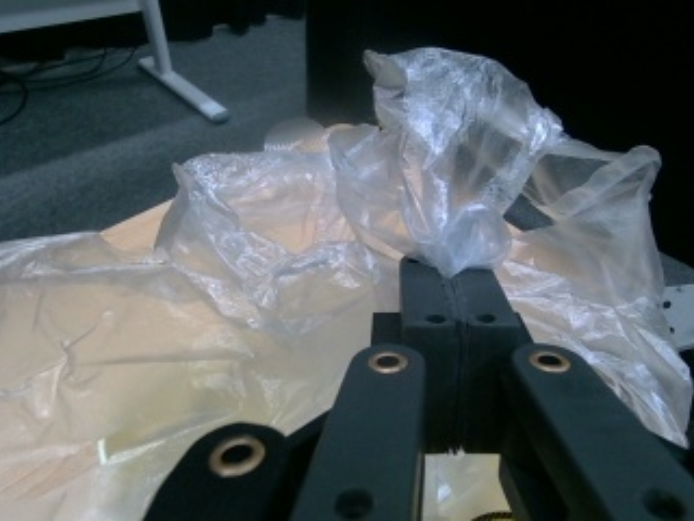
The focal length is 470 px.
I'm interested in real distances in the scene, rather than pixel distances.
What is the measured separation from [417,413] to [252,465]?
0.02 m

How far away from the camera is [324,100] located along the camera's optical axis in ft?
4.76

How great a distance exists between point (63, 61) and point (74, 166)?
25.61 inches

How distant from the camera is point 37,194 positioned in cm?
138.1

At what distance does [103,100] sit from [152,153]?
363 millimetres

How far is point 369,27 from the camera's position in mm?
1185

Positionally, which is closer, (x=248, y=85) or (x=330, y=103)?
(x=330, y=103)

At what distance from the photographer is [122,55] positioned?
1950 mm

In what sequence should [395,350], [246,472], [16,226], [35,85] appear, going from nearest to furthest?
[246,472], [395,350], [16,226], [35,85]

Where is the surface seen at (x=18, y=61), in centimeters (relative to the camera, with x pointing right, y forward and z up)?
(-118.6, 182.7, 72.2)

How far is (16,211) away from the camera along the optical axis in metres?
1.33

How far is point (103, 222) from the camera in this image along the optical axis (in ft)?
4.37

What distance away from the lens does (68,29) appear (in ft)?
6.14

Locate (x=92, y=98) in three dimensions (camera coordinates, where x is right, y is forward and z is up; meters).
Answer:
(-0.884, 1.732, 0.565)

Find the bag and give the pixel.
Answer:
(259, 294)

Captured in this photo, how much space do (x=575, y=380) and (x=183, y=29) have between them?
2.38m

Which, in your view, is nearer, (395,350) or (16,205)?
(395,350)

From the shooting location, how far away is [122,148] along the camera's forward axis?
155.5cm
